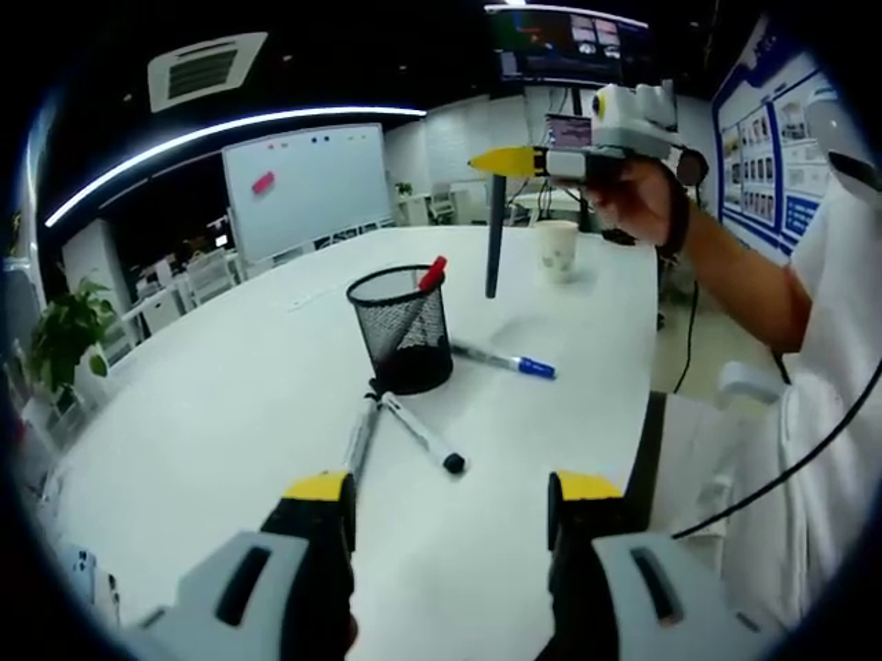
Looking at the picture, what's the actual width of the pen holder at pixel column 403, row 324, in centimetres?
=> Approx. 7.2 cm.
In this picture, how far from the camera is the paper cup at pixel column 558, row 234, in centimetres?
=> Approx. 40.2 cm.
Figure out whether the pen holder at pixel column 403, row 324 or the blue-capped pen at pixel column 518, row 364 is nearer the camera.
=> The pen holder.
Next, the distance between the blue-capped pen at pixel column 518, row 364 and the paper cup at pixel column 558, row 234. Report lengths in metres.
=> Approx. 0.245 m.
